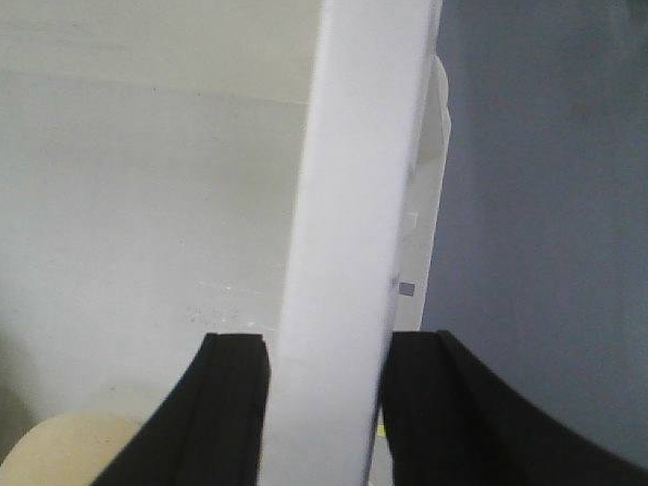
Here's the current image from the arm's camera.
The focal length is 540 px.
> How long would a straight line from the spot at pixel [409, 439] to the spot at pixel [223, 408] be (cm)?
about 3.0 centimeters
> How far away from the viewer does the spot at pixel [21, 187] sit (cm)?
about 36.0 centimeters
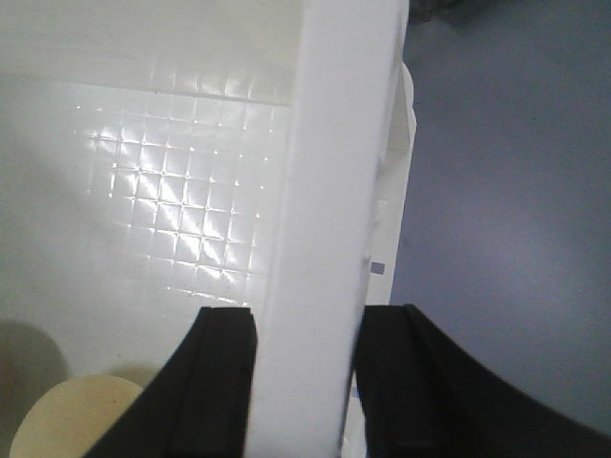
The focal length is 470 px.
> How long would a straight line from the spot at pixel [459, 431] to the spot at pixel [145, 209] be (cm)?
about 30.4 centimeters
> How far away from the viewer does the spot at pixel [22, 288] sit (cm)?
about 35.3 centimeters
